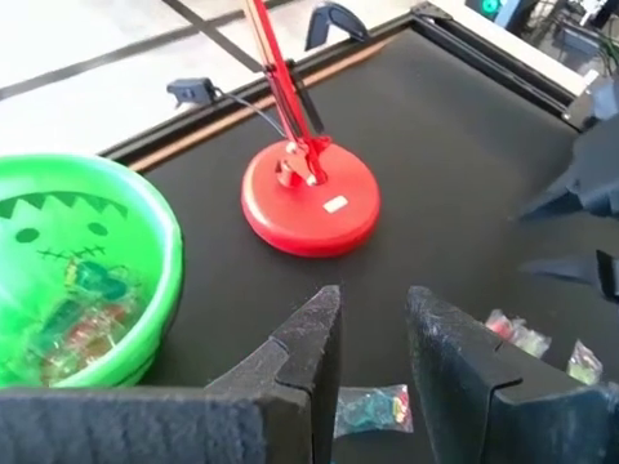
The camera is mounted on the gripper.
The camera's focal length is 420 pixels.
The side offset from the fingertips to the green bowl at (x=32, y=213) works out to 22.6 centimeters left.
In camera coordinates, the green bowl has a depth of 28.9 centimeters.
